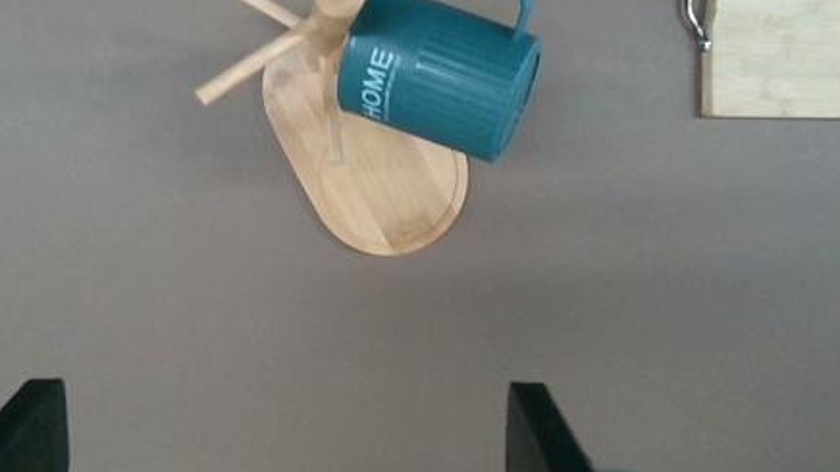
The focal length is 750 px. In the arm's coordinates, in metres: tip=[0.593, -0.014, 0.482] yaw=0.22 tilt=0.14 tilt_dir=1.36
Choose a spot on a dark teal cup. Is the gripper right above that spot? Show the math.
Dark teal cup: at (432, 70)
Where the gripper would land: (291, 238)
Offset right in the image ~ 0.079 m
Offset up in the image ~ 0.109 m
Image right, in the arm's axes = (cos(yaw), sin(yaw)) = (cos(0.22), sin(0.22)) = (0.976, 0.218)
Image up, in the arm's axes = (-sin(yaw), cos(yaw)) = (-0.218, 0.976)
Move = offset right * image right + offset up * image up = 0.079 * (0.976, 0.218) + 0.109 * (-0.218, 0.976) = (0.053, 0.124) m
New position = tip + move = (0.593, -0.014) + (0.053, 0.124) = (0.646, 0.110) m
Length of the move = sqrt(0.053**2 + 0.124**2) = 0.135 m
Lined up (within 0.02 m)? 0.135 >= 0.02, so no
